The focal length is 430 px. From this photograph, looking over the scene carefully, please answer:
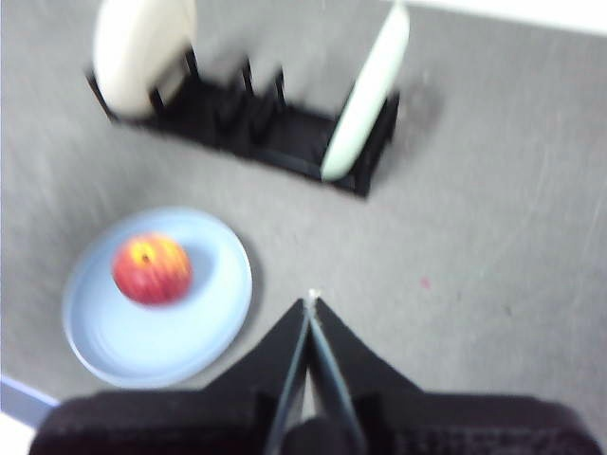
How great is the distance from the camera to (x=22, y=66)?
0.713m

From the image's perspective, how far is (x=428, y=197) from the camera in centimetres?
54.2

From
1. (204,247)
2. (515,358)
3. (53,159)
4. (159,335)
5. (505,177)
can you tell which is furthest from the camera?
(53,159)

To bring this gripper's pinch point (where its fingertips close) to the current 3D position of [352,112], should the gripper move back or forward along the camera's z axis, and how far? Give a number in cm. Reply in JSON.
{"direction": "forward", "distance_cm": 26.7}

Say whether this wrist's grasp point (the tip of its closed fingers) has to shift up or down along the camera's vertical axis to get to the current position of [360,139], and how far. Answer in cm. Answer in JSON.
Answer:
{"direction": "up", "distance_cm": 11.4}

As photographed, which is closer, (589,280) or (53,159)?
(589,280)

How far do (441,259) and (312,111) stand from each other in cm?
28.2

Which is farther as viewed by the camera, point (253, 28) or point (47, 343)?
point (253, 28)

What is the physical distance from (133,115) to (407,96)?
0.392 meters

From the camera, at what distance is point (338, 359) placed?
0.298ft

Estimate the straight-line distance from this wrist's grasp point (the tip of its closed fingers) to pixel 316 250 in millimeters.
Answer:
376

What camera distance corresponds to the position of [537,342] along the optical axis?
440 mm

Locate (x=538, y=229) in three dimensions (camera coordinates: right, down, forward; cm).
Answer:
(26.9, 0.5, 50.9)

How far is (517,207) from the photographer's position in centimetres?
52.8

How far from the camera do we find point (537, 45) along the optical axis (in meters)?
0.689

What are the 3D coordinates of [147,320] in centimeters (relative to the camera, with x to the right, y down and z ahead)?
(-17.9, 10.4, 47.1)

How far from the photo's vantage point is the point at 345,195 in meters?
0.550

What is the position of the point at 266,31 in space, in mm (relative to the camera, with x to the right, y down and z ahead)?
(-76, -334, 737)

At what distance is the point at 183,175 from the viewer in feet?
1.895

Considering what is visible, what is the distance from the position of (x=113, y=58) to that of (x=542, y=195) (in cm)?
53.8

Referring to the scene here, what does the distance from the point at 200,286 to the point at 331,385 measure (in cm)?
42.3

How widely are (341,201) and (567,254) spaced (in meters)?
0.267

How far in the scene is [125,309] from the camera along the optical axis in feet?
1.572

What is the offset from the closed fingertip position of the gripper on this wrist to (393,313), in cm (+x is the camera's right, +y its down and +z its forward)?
(8.9, 6.9, 33.0)

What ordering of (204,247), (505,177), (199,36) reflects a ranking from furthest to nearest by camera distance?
1. (199,36)
2. (505,177)
3. (204,247)

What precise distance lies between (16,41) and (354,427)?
93.3cm

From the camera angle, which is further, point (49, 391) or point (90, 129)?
point (90, 129)
